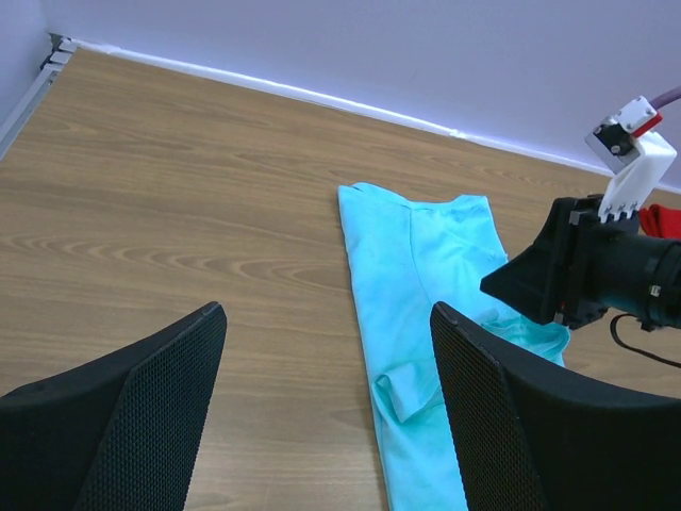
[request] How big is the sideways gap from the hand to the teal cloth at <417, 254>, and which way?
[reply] right by 9.5 centimetres
